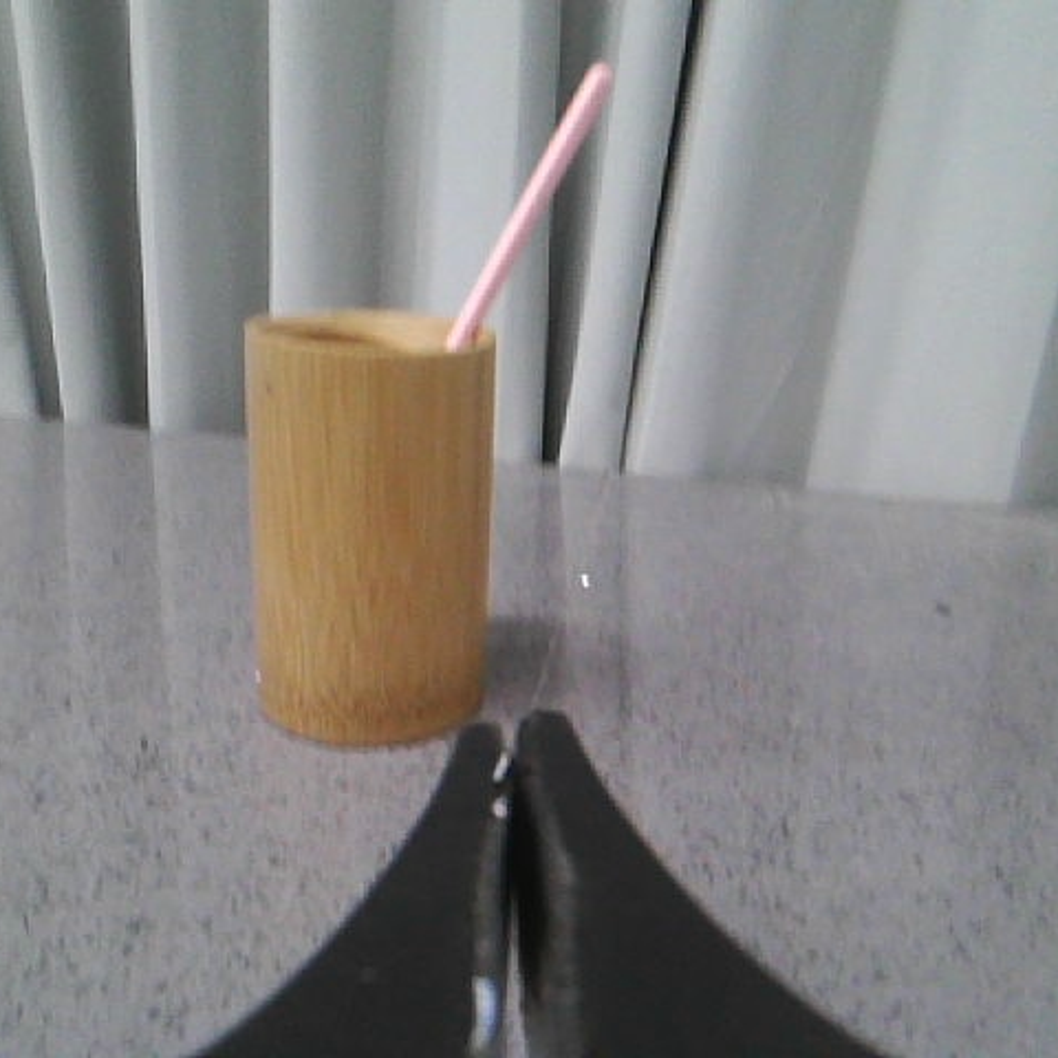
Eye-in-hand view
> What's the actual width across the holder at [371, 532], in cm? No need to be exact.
Around 8 centimetres.
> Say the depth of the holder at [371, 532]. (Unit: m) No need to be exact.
Around 0.33 metres.
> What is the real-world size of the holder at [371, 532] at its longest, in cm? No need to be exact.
Around 15 centimetres.
